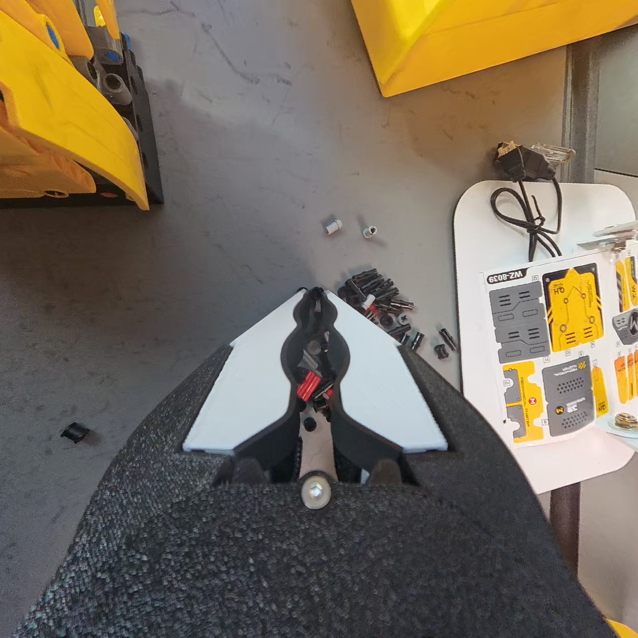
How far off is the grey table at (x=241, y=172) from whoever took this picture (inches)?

around 5.9 inches

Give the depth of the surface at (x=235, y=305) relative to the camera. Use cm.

around 15.2 centimeters

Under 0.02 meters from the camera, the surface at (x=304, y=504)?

no

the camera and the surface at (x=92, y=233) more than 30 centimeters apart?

no

